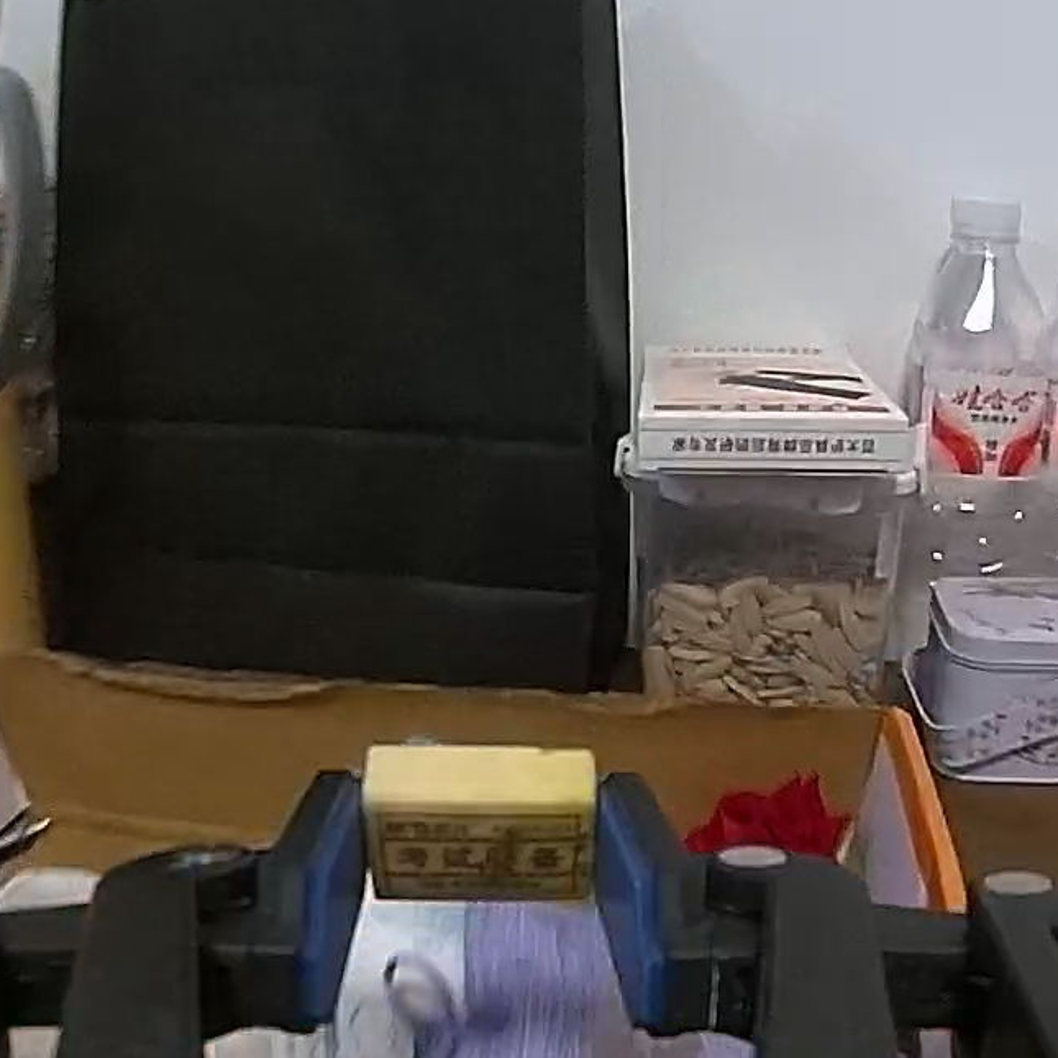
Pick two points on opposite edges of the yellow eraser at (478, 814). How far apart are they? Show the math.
Actual size ≈ 1.9 cm
Opposite edges: (477, 901), (480, 745)
Size in the image = sqrt((480 - 477)^2 + (901 - 745)^2) = 156 px
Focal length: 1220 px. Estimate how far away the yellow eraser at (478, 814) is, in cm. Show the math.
Depth = focal length * actual size / size in the image = 1220 * 1.9 / 156 = 14.9 cm
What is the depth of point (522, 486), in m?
0.496
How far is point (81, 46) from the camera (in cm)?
51.3
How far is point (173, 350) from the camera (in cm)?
53.2
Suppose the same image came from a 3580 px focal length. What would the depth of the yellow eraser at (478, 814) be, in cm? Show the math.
Depth = focal length * actual size / size in the image = 3580 * 1.9 / 156 = 43.6 cm
